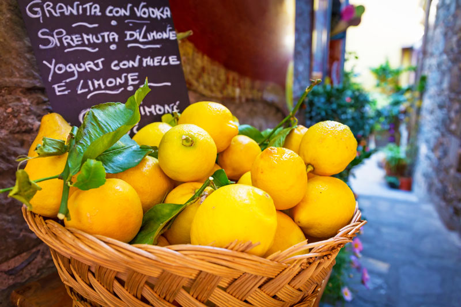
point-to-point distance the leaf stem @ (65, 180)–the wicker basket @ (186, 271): 14.7 cm
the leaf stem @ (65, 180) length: 8.8 cm
